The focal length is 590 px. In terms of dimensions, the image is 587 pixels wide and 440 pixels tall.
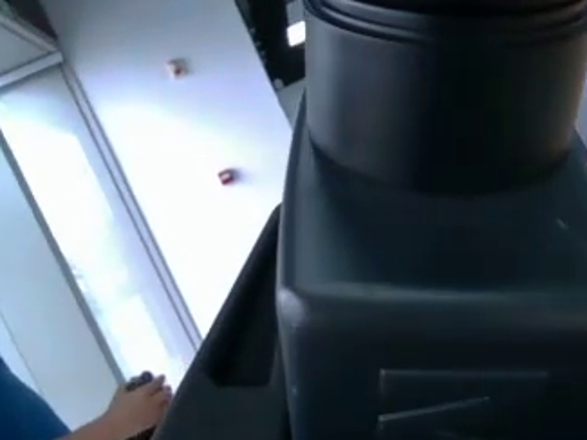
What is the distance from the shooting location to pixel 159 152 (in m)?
2.991

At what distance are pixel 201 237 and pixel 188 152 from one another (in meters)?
0.426

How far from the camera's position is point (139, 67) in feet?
9.768

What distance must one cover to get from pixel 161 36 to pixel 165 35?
0.020 meters

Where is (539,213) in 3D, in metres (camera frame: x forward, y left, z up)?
(0.061, -0.026, 0.001)

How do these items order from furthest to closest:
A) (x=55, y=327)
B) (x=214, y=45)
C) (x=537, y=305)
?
(x=214, y=45) → (x=55, y=327) → (x=537, y=305)

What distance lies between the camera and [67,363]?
2.245 m

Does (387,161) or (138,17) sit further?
(138,17)

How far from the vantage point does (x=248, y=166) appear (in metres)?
2.978

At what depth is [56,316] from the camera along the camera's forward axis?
7.317 ft

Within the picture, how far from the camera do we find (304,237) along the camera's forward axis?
0.199 feet

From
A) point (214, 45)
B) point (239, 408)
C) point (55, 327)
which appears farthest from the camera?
point (214, 45)

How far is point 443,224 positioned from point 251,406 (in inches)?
1.37

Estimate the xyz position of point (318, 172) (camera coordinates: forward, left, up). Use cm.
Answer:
(6.8, -0.3, 0.6)

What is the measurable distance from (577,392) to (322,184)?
3.5cm

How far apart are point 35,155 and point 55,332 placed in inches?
47.05

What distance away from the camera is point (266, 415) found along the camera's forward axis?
7.5cm

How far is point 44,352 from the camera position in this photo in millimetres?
2244

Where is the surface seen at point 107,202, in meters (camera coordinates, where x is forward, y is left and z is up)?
(3.077, 0.918, 0.085)

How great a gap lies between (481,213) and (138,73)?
309.9 cm

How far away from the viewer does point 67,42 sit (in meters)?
2.989

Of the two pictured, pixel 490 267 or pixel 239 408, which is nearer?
pixel 490 267

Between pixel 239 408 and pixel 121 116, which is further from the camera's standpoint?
pixel 121 116
